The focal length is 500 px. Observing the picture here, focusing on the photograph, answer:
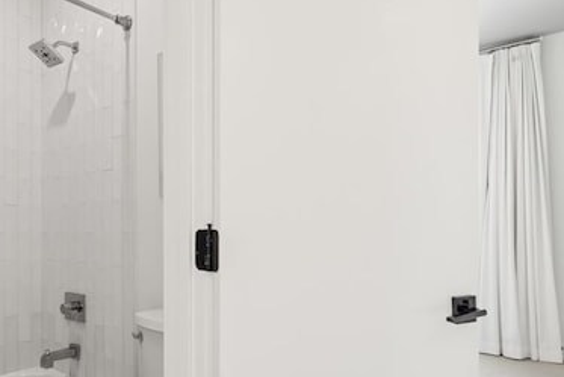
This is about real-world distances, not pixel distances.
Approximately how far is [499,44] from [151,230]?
12.5 ft

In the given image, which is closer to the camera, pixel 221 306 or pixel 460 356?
pixel 221 306

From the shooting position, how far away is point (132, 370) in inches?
79.4

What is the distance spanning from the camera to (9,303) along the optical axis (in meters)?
2.27

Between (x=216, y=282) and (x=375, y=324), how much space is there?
391 millimetres

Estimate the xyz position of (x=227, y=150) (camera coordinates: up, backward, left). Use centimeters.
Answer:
(7, -93, 10)

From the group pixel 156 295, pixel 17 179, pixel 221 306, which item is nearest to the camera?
pixel 221 306

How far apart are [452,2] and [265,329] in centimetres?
89

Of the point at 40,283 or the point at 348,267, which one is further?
the point at 40,283

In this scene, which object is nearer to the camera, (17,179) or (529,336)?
(17,179)

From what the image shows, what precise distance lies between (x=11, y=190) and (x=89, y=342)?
0.87m

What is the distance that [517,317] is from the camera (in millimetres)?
4254

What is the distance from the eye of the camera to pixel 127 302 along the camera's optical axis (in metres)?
2.08

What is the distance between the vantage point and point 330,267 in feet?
3.41

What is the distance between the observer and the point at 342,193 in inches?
42.1

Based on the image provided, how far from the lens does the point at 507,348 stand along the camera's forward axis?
14.0 ft

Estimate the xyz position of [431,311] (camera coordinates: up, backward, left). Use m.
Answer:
(-0.28, -1.19, -0.34)

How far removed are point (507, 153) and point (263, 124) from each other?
3.93 m

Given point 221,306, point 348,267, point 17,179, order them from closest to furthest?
point 221,306, point 348,267, point 17,179

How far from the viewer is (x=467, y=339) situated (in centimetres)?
126

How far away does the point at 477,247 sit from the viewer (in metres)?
1.28

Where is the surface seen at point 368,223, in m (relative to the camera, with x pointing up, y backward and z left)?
(-0.08, -1.10, -0.18)

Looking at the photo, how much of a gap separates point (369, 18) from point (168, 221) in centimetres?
61
